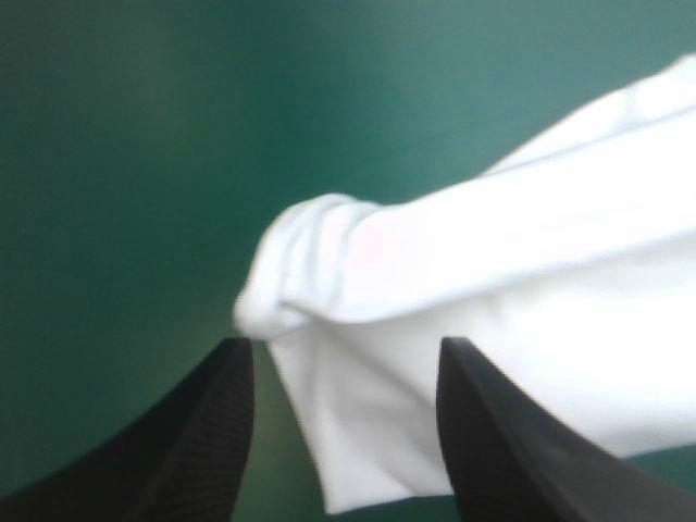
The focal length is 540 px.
In this image, the depth of the spot at pixel (137, 196) is roughly 27 cm.
In this photo, of the spot at pixel (383, 376) and the spot at pixel (84, 290), the one closer to the camera is the spot at pixel (383, 376).
In this image, the depth of the T-shirt at (327, 256) is roughly 24 cm.
Measured from the camera, the spot at pixel (445, 149) is 24 cm away.
In this image, the depth of the spot at pixel (189, 42) is roughly 27 cm.
In camera coordinates, the spot at pixel (127, 398) has a depth of 27 cm.
As the crow flies, the spot at pixel (189, 42) to the T-shirt at (327, 256) is 13 cm.
The distance from the camera to the spot at pixel (401, 331) comes out to 23 cm.
